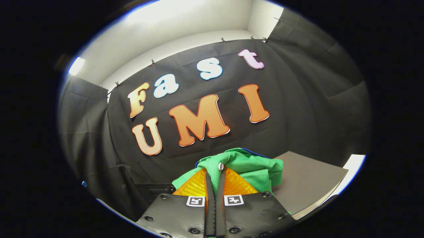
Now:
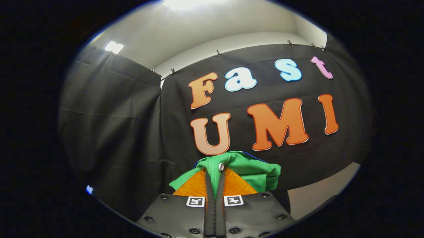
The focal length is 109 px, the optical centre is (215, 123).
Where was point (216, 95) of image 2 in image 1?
[147, 103]
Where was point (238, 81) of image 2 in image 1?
[164, 87]
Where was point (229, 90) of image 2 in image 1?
[156, 96]
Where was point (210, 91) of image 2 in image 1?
[143, 100]
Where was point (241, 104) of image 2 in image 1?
[166, 107]
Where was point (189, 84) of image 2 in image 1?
[128, 96]
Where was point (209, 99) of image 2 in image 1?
[142, 107]
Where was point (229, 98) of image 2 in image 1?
[157, 104]
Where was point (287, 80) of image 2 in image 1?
[206, 79]
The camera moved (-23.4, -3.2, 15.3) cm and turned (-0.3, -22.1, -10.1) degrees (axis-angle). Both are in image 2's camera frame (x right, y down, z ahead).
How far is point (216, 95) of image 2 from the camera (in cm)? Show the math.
Match in image 1: (147, 103)
Lens distortion: too large to triangulate
Depth ≈ 89.2 cm
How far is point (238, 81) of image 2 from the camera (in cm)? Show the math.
Match in image 1: (164, 87)
Lens distortion: too large to triangulate
Depth ≈ 84.6 cm
